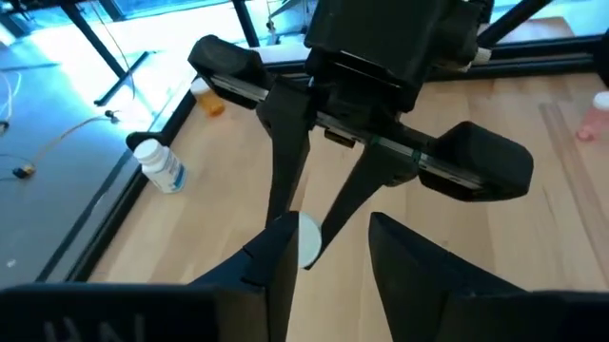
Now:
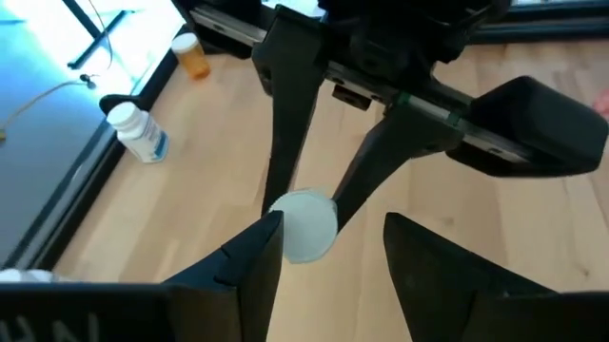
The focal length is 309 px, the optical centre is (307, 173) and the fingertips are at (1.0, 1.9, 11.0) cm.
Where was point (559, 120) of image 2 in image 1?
[494, 156]
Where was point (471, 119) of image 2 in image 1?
[433, 154]
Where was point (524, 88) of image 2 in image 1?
[465, 132]
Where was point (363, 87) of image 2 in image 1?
[345, 132]
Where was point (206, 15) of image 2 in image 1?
[223, 80]
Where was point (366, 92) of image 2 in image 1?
[348, 135]
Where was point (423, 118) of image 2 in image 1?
[389, 155]
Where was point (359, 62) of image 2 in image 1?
[336, 114]
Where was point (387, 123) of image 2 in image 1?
[360, 161]
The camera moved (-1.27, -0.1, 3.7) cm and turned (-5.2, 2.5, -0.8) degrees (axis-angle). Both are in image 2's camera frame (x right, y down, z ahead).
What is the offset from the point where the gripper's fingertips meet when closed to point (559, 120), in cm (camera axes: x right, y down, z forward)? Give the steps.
Match in image 1: (494, 156)
Lens distortion: small
Corrected for the turn = (494, 156) rotated by (5.2, -2.5, 0.8) degrees = (478, 131)
Disparity in x = 478 − 559 = -81 px
Pixels from centre = 478 − 307 = 171 px
Depth = (focal length × move right − pixels from centre × move ahead) / disparity = (309 × (-1.27) − 171 × 3.7) / (-81) = (-392.43 − 632.7) / (-81) = -1025.13 / (-81) = 12.7 cm
Right of the camera ≈ 10.6 cm
Down from the camera ≈ -2.2 cm
From the fingertips = (right, down, depth) − fingertips = (10.6, -2.2, 12.7) − (1.0, 1.9, 11.0) = (9.6, -4.1, 1.7) cm
Between the fingers? no
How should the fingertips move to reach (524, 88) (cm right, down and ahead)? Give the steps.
Match in image 1: (465, 132)
Lens distortion: small
Corrected for the turn = (465, 132) rotated by (5.2, -2.5, 0.8) degrees = (451, 106)
Disparity in x = 451 − 524 = -73 px
Pixels from centre = 451 − 307 = 144 px
Depth = (focal length × move right − pixels from centre × move ahead) / disparity = (309 × (-1.27) − 144 × 3.7) / (-73) = (-392.43 − 532.8) / (-73) = -925.23 / (-73) = 12.7 cm
Right of the camera ≈ 9.1 cm
Down from the camera ≈ -3.6 cm
From the fingertips = (right, down, depth) − fingertips = (9.1, -3.6, 12.7) − (1.0, 1.9, 11.0) = (8.1, -5.5, 1.7) cm
Between the fingers? no
